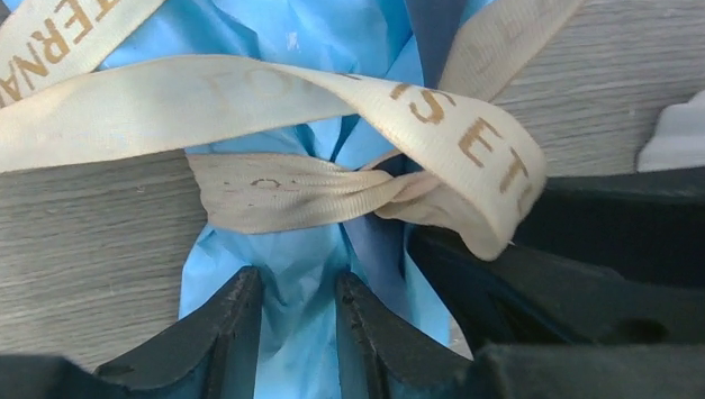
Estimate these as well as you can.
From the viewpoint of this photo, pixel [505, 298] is 11 cm away.
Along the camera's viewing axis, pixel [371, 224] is 13 cm out.
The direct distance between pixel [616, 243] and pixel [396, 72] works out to 7 cm.
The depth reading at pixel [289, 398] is 16 cm.
